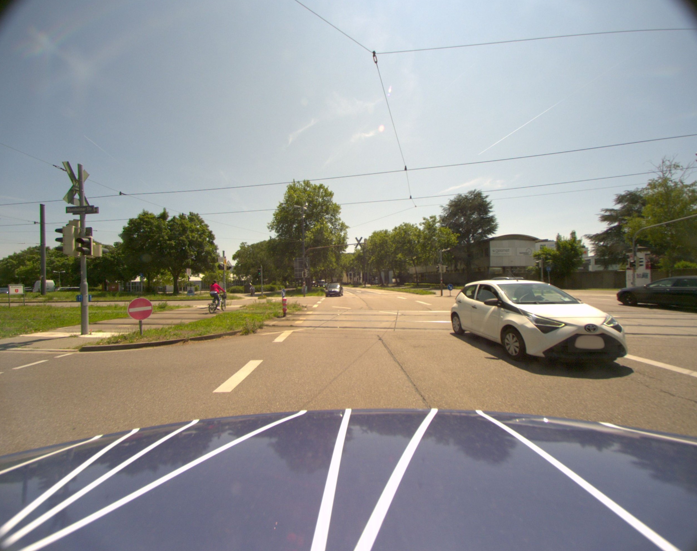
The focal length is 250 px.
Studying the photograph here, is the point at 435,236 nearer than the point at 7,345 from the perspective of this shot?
No

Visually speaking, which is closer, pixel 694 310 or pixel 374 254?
pixel 694 310

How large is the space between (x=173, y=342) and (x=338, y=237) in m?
33.5

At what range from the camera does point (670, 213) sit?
1035 inches

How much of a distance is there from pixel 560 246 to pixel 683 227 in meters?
10.4

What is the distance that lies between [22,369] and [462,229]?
166 feet

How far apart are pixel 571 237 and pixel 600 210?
26052 mm

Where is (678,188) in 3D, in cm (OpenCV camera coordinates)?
(3446, -899, 2663)

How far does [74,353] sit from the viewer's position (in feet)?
20.0

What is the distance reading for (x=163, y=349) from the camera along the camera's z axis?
6.22 meters

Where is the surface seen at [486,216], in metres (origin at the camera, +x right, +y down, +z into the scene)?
(25.10, -10.65, 46.40)

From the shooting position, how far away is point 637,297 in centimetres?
1202

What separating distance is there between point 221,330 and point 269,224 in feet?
119

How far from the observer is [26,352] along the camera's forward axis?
6547 mm

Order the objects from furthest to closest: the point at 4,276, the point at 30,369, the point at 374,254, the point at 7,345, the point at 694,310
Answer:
the point at 4,276, the point at 374,254, the point at 694,310, the point at 7,345, the point at 30,369

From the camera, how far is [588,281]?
112 ft

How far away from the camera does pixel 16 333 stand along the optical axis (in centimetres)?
828

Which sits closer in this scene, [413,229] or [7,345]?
[7,345]

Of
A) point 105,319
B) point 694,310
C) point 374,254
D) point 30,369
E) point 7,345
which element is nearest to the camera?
point 30,369

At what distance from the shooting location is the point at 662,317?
10.1 m

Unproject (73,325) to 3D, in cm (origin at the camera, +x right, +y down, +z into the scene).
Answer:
(-1128, 207, 1044)

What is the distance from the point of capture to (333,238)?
135 feet

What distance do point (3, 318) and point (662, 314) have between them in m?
32.4
